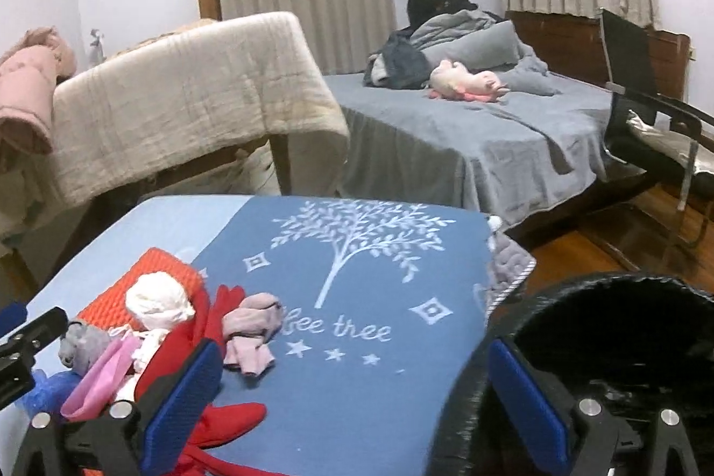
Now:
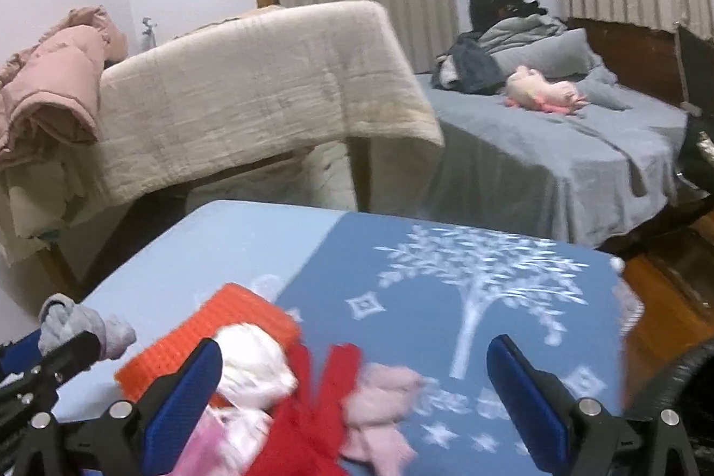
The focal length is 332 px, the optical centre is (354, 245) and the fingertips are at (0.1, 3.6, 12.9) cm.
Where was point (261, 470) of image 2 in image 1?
[161, 371]
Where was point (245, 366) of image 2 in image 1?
[155, 298]
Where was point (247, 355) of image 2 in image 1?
[157, 290]
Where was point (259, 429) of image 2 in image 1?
[161, 341]
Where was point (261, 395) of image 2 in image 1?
[166, 319]
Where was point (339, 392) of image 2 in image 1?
[221, 315]
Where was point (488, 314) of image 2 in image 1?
[353, 262]
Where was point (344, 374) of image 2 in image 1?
[227, 304]
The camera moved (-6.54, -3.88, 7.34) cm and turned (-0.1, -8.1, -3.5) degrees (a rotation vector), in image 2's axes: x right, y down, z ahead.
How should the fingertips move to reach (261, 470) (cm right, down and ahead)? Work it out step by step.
In image 1: (161, 371)
Lens distortion: too large to triangulate
Depth by eye ≈ 13.5 cm
Right of the camera ≈ -4.7 cm
Down from the camera ≈ 11.5 cm
From the fingertips = (right, down, depth) - fingertips = (-4.7, 11.5, 13.5) - (0.1, 3.6, 12.9) = (-4.8, 7.9, 0.6) cm
Between the fingers? no
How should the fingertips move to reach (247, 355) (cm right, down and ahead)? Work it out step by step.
In image 1: (157, 290)
Lens distortion: large, but it mostly cancels out here
Corrected for the turn = (157, 290) rotated by (0.1, 8.1, 3.5) degrees = (214, 276)
Disparity in y = 276 - 355 = -79 px
Pixels from centre = 276 - 245 = 31 px
Depth = (focal length * move down - pixels from centre * move ahead) / disparity = (332 * (-3.88) - 31 * 7.34) / (-79) = (-1288.16 - 227.54) / (-79) = -1515.7 / (-79) = 19.2 cm
Right of the camera ≈ -6.7 cm
Down from the camera ≈ 6.9 cm
From the fingertips = (right, down, depth) - fingertips = (-6.7, 6.9, 19.2) - (0.1, 3.6, 12.9) = (-6.8, 3.3, 6.3) cm
Between the fingers? no
